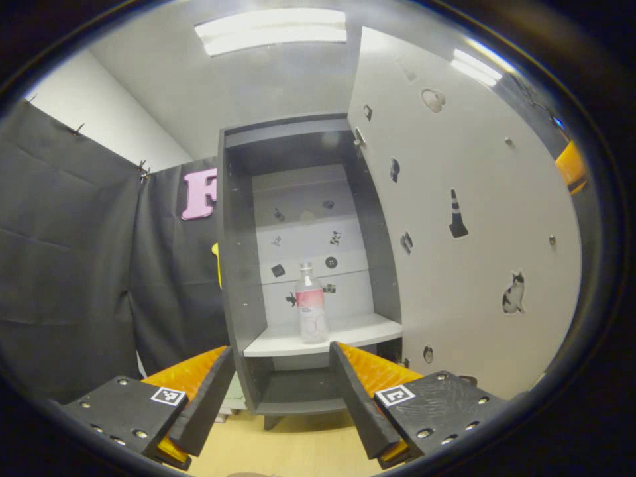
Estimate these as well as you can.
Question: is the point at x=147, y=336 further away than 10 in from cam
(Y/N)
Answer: Y

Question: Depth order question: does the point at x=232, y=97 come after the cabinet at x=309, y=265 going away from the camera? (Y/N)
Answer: Y

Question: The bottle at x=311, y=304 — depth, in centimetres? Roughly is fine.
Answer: About 45 cm from the camera.

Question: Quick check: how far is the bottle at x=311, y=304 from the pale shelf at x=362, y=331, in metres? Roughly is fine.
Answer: Roughly 0.17 m in a straight line.

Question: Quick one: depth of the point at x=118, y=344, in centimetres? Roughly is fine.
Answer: Maybe 54 cm.

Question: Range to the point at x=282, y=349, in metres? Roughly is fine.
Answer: I'd say 0.40 m.

